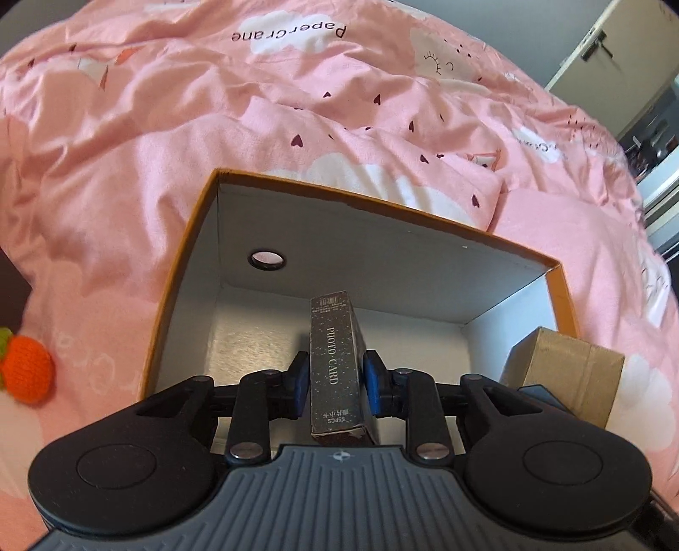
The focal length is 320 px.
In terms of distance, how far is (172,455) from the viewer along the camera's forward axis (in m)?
0.053

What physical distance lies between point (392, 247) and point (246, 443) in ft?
0.441

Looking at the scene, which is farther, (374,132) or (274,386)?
(374,132)

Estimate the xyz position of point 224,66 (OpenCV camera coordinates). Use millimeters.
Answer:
(-143, -269, 306)

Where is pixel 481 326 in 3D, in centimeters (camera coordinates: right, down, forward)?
(12.0, 3.6, 25.0)

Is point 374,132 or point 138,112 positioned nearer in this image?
point 138,112

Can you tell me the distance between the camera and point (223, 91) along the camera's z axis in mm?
268

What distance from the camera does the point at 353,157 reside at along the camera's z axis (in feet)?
0.903

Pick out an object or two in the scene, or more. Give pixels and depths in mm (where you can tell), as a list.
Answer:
- rumpled pink duvet (170,128): 235 mm
- black box marked PHOTO CARD (336,339): 137 mm
- orange knitted toy (25,374)

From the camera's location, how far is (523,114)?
1.935 feet

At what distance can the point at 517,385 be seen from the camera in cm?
10.2

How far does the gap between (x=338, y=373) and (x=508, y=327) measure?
0.523 feet

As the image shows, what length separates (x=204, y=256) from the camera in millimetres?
145

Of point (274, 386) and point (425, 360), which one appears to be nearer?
point (274, 386)

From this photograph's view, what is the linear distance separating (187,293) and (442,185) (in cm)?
26.6

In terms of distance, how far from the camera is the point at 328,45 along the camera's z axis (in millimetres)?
357

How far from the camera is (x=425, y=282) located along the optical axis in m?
0.206

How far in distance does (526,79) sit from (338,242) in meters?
1.001
